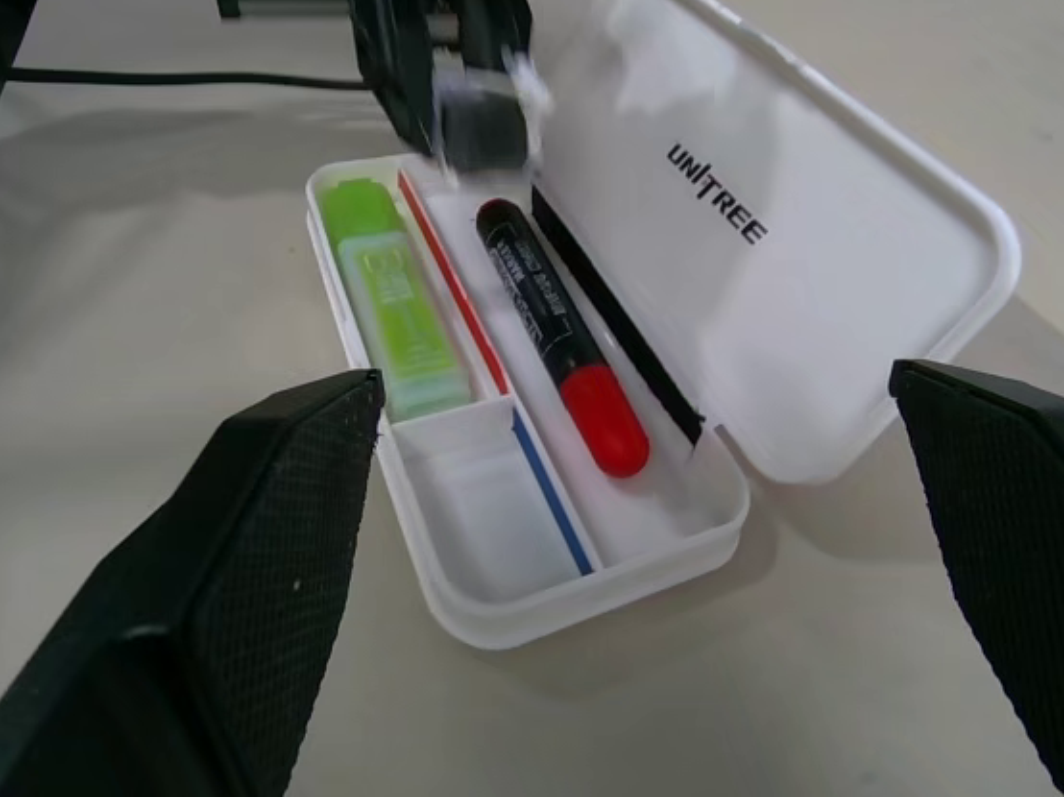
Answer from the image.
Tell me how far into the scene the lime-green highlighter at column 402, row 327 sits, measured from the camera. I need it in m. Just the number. 0.23
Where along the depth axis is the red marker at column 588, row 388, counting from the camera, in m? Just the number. 0.22
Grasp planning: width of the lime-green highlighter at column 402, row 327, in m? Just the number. 0.02
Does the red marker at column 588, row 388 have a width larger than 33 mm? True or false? False.
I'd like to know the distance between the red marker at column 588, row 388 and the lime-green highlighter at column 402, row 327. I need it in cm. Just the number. 6
